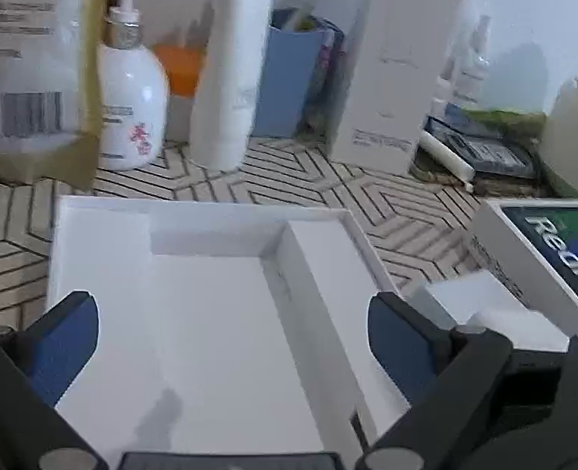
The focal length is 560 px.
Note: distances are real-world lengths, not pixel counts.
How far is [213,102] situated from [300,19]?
0.13 meters

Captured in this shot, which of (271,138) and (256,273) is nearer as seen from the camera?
(256,273)

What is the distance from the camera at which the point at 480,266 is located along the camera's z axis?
39.5cm

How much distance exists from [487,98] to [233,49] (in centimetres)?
36.5

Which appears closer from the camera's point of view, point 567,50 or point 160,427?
point 160,427

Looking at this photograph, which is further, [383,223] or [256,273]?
[383,223]

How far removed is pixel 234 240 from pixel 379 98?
0.19 m

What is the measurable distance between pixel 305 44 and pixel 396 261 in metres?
0.19

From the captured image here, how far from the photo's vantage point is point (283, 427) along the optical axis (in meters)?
0.24

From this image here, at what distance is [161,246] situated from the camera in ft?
1.02

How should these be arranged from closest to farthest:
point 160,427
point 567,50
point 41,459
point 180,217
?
point 41,459, point 160,427, point 180,217, point 567,50

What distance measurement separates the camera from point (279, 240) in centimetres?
33.9

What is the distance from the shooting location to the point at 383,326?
0.13 m

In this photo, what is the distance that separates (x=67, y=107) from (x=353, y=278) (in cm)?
20.1

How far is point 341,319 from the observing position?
0.27m

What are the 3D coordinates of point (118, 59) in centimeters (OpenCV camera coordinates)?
(-11.5, -11.8, 35.1)

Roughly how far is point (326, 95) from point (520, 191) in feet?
0.70

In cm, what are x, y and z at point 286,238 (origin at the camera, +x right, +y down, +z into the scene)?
(-0.1, 0.2, 33.1)

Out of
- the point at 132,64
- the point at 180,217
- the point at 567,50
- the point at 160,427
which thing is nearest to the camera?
the point at 160,427

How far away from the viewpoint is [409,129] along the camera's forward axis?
18.09 inches

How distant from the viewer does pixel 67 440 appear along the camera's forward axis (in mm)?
66

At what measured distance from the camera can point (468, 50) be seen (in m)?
0.55

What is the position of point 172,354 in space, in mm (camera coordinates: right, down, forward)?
(-55, 58, 259)
